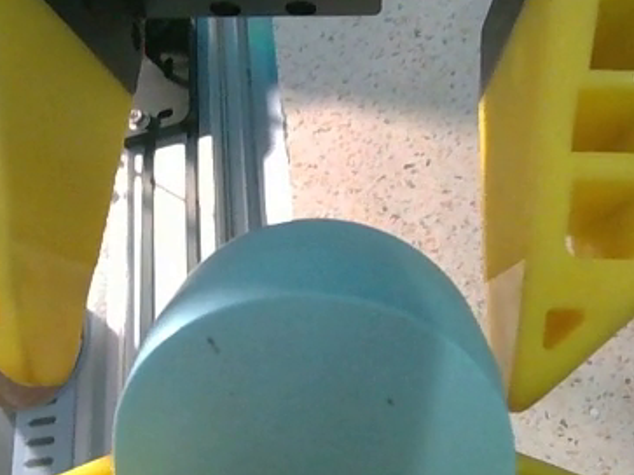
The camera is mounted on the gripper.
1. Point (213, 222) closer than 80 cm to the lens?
Yes.
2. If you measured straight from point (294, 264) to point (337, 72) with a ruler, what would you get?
35.6 cm.
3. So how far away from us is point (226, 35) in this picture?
44.3 cm.
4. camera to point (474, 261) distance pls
33.7 cm.
